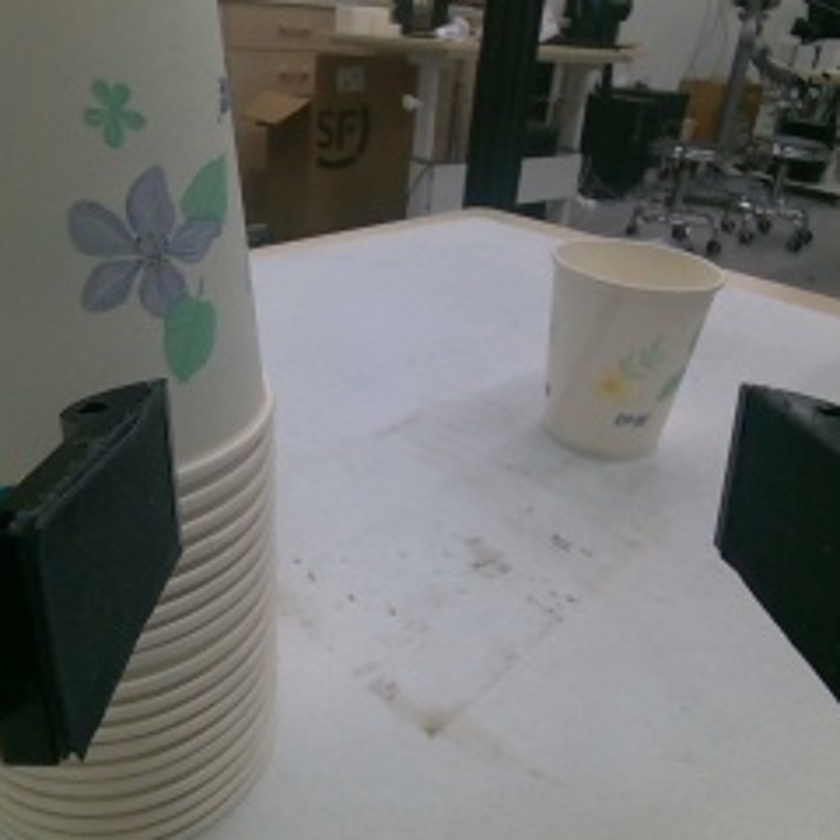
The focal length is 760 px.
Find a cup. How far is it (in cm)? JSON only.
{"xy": [624, 393], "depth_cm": 31.4}
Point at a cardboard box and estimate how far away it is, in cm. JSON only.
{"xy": [337, 131], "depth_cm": 255.1}
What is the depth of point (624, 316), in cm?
29.5
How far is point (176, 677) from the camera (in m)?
0.15
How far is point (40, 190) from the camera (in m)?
0.10
